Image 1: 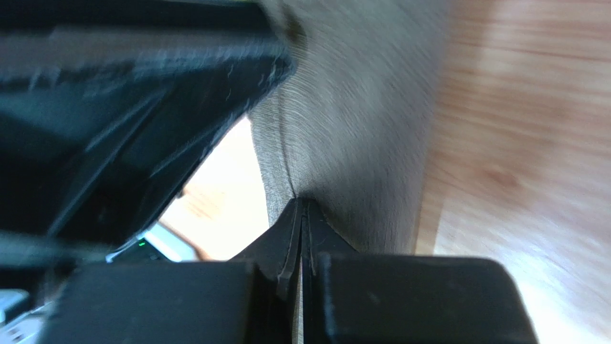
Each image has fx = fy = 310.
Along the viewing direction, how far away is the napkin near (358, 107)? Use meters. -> 0.111 m
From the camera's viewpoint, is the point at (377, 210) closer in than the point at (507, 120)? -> no
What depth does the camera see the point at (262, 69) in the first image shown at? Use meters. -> 0.093 m
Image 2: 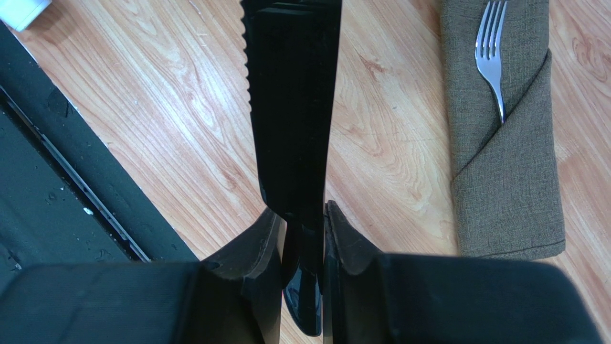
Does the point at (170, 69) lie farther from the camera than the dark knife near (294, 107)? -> yes
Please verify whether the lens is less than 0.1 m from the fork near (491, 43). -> no
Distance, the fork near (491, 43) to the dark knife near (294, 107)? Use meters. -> 0.231 m
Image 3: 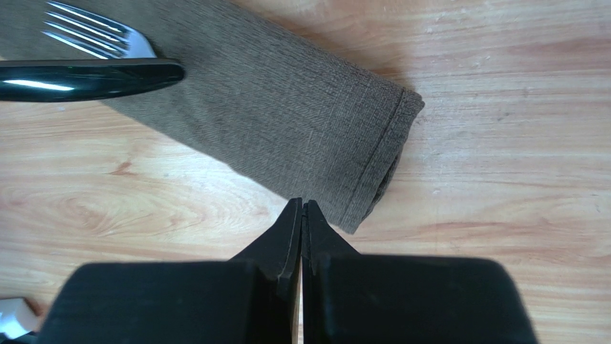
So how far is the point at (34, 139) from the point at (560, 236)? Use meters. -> 0.363 m
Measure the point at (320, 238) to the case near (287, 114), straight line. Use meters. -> 0.083 m
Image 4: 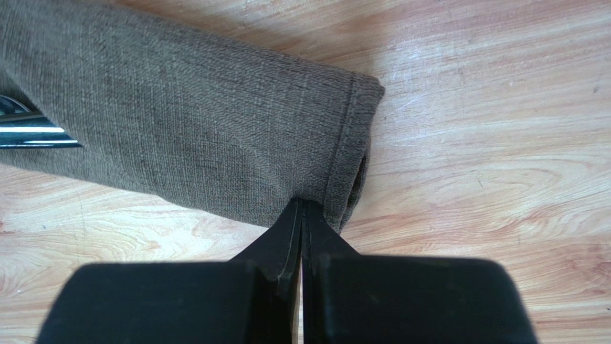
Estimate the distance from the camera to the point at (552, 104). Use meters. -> 0.119 m
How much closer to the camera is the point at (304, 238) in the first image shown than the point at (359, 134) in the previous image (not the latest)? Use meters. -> 0.055 m
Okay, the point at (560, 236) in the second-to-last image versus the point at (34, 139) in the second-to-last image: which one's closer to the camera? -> the point at (560, 236) in the second-to-last image
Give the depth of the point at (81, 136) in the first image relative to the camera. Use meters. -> 0.075 m
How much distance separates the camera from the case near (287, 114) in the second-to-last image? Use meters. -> 0.161 m
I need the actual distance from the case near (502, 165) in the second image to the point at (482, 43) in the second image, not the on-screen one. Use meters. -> 0.095 m
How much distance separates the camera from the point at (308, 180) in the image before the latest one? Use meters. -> 0.171 m
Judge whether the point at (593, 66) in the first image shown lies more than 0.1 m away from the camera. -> no
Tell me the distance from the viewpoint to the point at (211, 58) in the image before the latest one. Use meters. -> 0.164 m
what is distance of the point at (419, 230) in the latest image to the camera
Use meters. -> 0.158 m
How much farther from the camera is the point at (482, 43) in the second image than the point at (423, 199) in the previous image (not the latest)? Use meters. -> 0.059 m
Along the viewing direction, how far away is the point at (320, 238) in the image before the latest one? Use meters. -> 0.095 m
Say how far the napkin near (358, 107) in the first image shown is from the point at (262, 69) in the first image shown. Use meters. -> 0.038 m
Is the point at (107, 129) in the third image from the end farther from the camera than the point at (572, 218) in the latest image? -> yes
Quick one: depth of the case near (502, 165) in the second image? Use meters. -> 0.232 m
